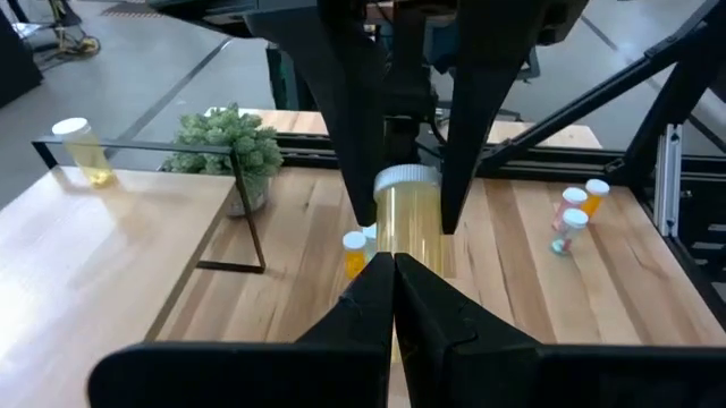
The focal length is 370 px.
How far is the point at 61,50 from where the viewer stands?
3.13 metres

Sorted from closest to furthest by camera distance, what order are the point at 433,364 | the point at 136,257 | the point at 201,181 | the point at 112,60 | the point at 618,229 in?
the point at 433,364
the point at 136,257
the point at 201,181
the point at 618,229
the point at 112,60

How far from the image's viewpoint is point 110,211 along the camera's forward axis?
1.066 feet

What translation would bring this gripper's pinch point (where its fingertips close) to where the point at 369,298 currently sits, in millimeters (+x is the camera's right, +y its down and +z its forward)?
(-9, -1, -36)

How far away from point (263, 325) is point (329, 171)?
28.1 centimetres

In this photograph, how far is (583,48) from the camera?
3.04m

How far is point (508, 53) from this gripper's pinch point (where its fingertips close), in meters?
0.08

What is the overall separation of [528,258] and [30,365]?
0.48 metres

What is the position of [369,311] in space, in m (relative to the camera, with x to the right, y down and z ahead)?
(0.001, 0.019, 0.068)

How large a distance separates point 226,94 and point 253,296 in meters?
2.49

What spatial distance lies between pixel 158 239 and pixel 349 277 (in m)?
0.22

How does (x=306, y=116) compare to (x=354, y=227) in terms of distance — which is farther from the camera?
(x=306, y=116)

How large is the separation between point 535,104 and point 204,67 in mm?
2503

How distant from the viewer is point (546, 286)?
0.44 metres

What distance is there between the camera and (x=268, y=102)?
2.51 m

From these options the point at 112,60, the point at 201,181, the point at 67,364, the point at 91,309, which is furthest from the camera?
the point at 112,60

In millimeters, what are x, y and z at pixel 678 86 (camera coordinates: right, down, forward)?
(402, -154, 466)

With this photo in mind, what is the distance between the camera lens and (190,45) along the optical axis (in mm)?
3283

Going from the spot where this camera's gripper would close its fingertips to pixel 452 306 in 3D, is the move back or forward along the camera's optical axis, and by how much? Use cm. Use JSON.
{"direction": "back", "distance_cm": 3.9}

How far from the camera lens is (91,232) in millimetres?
307

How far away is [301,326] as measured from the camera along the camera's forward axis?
1.321 ft

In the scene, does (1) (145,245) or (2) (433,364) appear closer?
(2) (433,364)

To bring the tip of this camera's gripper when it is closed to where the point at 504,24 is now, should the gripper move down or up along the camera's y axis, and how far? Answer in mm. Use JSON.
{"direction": "up", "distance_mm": 74}

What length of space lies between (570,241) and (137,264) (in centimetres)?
47.4

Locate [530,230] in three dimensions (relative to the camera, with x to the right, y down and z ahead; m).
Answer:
(0.228, 0.033, 0.506)

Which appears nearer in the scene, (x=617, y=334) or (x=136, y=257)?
(x=136, y=257)

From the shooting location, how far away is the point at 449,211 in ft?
0.49
